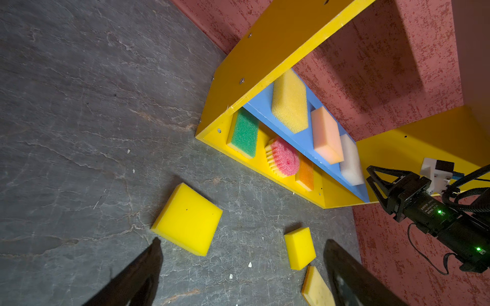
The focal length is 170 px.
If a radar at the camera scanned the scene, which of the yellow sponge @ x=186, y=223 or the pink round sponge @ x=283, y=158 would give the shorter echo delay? the yellow sponge
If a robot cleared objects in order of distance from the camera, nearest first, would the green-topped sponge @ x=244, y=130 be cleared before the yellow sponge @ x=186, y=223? no
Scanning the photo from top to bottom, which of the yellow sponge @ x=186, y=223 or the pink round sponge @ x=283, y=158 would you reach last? the yellow sponge
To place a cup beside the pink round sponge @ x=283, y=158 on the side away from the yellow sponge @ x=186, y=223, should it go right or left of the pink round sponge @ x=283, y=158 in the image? right
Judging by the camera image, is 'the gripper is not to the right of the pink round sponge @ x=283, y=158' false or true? true
